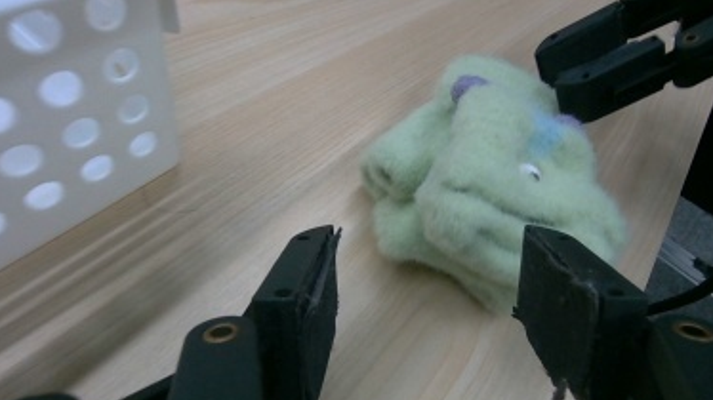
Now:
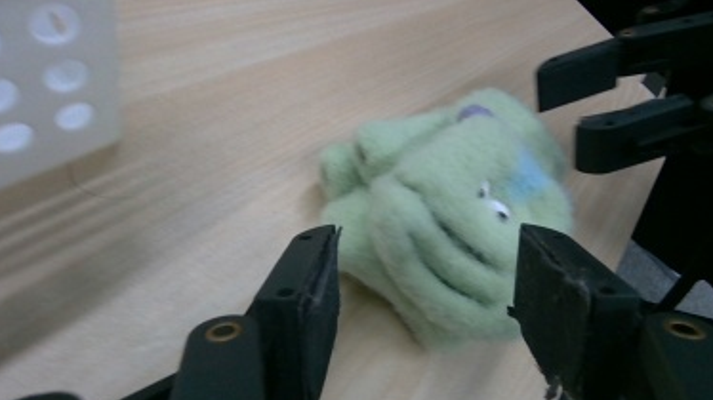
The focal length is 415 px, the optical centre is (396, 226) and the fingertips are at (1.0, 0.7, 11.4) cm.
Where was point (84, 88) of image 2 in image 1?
[147, 119]
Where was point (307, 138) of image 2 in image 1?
[341, 138]
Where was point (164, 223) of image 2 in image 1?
[225, 228]
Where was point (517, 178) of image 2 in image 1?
[537, 136]
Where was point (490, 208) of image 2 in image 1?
[523, 172]
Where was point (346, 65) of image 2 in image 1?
[367, 69]
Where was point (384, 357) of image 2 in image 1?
[438, 328]
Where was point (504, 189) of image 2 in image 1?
[528, 151]
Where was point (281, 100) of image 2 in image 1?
[312, 109]
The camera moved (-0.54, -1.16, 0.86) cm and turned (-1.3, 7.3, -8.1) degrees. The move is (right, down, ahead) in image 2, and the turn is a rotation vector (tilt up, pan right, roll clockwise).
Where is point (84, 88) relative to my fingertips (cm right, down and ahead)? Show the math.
Match in image 1: (147, 119)
Lens distortion: small
With the camera's turn undone = (147, 119) rotated by (1.3, -7.3, 8.1) degrees = (87, 57)
Disparity in y = 57 − 88 = -31 px
Pixels from centre = 57 − 226 = -169 px
Depth = (focal length × move down − pixels from centre × move ahead) / disparity = (415 × (-1.16) − (-169) × 0.86) / (-31) = (-481.4 − (-145.34)) / (-31) = -336.06 / (-31) = 10.8 cm
Right of the camera = (x − centre x) × depth / focal length = (84 − 396) × 10.8 / 415 = -8.1 cm
Down from the camera = (y − centre y) × depth / focal length = (88 − 226) × 10.8 / 415 = -3.6 cm
Offset = (right, down, depth) − fingertips = (-8.1, -3.6, 10.8) − (1.0, 0.7, 11.4) = (-9.1, -4.3, -0.6) cm
Between the fingers? no
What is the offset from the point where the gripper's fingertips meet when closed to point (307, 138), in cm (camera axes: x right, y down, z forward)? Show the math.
Match in image 1: (341, 138)
Lens distortion: small
With the camera's turn undone = (341, 138) rotated by (1.3, -7.3, 8.1) degrees = (300, 115)
Disparity in y = 115 − 138 = -23 px
Pixels from centre = 115 − 226 = -111 px
Depth = (focal length × move down − pixels from centre × move ahead) / disparity = (415 × (-1.16) − (-111) × 0.86) / (-23) = (-481.4 − (-95.46)) / (-23) = -385.94 / (-23) = 16.8 cm
Right of the camera = (x − centre x) × depth / focal length = (307 − 396) × 16.8 / 415 = -3.6 cm
Down from the camera = (y − centre y) × depth / focal length = (138 − 226) × 16.8 / 415 = -3.6 cm
Offset = (right, down, depth) − fingertips = (-3.6, -3.6, 16.8) − (1.0, 0.7, 11.4) = (-4.6, -4.3, 5.4) cm
Between the fingers? no
